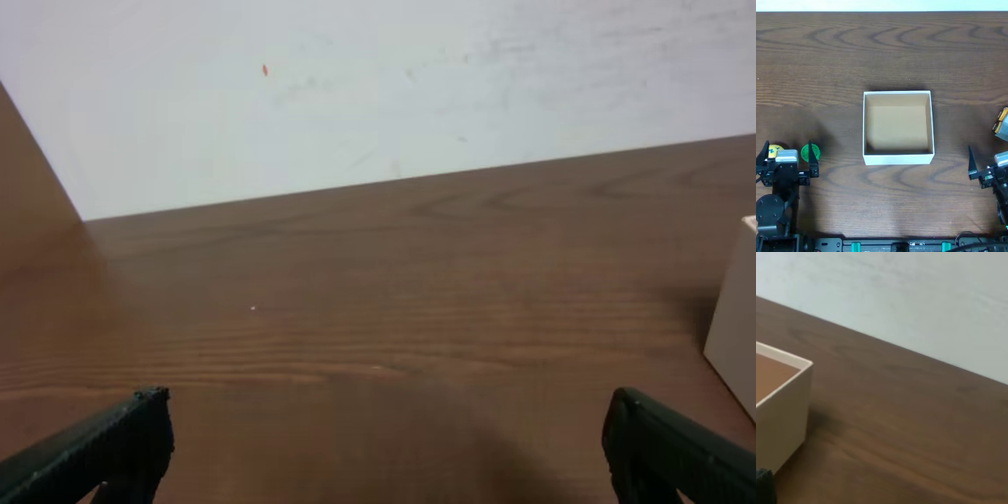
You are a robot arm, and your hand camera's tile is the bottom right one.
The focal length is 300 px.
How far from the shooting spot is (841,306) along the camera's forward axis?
0.63 meters

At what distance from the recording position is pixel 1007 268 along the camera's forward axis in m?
0.50

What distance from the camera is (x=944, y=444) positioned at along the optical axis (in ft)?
1.27

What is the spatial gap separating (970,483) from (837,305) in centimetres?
44.9

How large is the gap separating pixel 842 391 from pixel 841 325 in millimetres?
246

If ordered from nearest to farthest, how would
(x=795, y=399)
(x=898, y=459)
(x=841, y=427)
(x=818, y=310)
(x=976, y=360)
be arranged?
1. (x=795, y=399)
2. (x=898, y=459)
3. (x=841, y=427)
4. (x=976, y=360)
5. (x=818, y=310)

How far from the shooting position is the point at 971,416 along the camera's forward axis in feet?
1.51

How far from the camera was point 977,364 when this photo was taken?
59.1 cm

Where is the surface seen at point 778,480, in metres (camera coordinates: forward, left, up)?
(0.292, 0.098, -0.098)

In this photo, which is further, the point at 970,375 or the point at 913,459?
the point at 970,375

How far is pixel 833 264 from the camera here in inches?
23.62

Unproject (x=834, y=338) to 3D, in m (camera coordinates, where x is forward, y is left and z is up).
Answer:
(0.594, 0.090, 0.077)

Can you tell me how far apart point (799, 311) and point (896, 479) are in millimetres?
472

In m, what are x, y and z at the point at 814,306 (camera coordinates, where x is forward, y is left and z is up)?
(0.652, 0.140, 0.150)

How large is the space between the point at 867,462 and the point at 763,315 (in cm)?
41.2

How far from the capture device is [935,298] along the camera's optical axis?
22.21 inches

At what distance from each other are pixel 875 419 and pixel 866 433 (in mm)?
32

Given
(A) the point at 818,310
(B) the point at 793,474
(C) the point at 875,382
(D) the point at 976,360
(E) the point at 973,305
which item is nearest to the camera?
(B) the point at 793,474

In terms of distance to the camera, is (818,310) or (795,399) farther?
(818,310)

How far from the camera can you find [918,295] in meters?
0.57

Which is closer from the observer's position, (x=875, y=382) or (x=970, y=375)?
(x=875, y=382)

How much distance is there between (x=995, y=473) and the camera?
0.36 meters

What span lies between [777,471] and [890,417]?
0.17m
